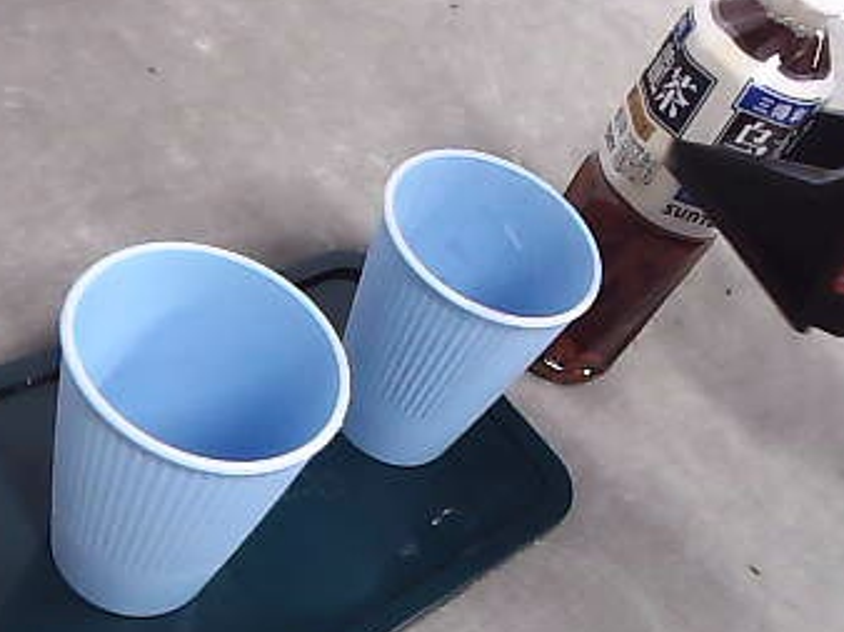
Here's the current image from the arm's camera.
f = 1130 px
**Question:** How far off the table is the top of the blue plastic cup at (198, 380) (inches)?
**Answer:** Its top is 4.4in up.

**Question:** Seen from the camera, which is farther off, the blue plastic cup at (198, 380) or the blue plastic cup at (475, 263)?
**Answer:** The farther one is the blue plastic cup at (475, 263).

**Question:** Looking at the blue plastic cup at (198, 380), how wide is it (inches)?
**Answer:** Maybe 3.0in.

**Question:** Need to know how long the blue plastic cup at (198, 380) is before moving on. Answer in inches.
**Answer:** 4.6in.

